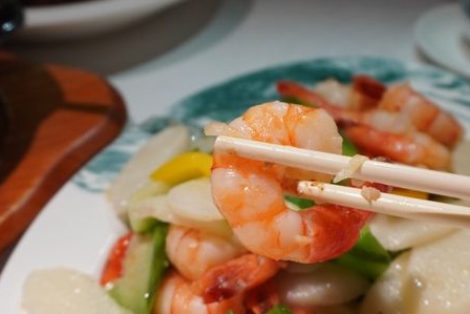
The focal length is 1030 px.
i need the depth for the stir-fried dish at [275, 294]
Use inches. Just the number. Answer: 15.8
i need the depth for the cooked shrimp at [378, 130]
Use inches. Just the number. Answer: 17.6
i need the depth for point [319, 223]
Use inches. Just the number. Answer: 13.5
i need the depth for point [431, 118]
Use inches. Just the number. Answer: 18.1
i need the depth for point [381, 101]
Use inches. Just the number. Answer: 18.7
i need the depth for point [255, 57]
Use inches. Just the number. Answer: 23.9
